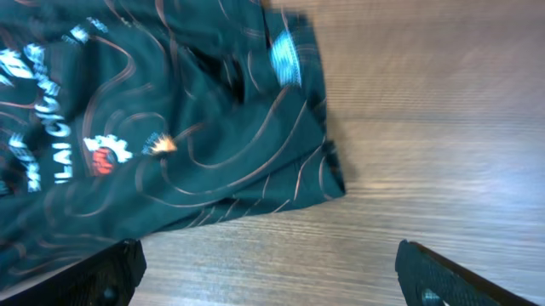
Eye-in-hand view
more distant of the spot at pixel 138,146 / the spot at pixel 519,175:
the spot at pixel 138,146
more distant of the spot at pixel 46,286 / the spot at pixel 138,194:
the spot at pixel 138,194
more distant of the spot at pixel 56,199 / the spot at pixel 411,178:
the spot at pixel 56,199
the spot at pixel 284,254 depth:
19 cm
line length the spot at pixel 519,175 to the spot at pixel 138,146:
26 cm
